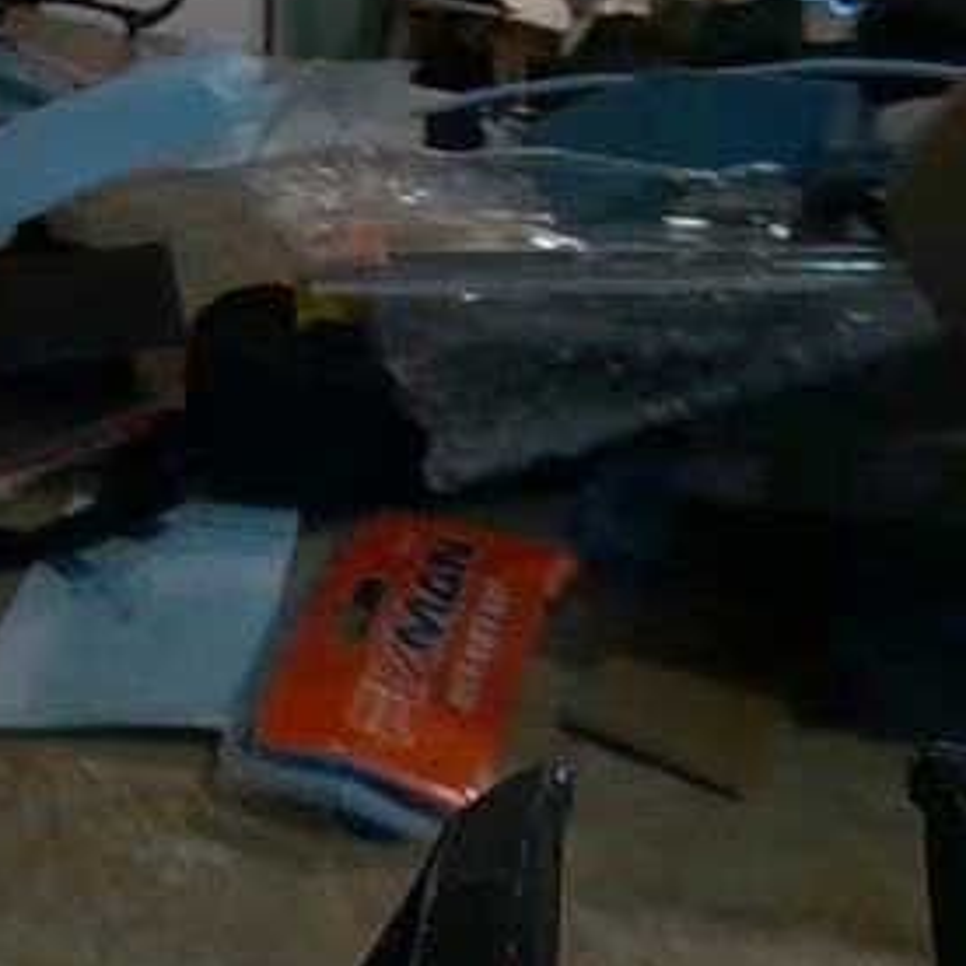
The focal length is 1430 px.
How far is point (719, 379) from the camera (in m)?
0.30
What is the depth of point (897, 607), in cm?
28.4
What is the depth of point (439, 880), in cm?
9.0
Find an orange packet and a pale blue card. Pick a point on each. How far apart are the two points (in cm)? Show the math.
Orange packet: at (407, 663), depth ≈ 26.5 cm
Pale blue card: at (141, 621), depth ≈ 27.2 cm
Offset across the image ≈ 5.3 cm
Depth offset = 27.2 − 26.5 = 0.7 cm
Distance = √(offset across the image² + depth offset²) = √(5.3² + 0.7²) = 5.3 cm
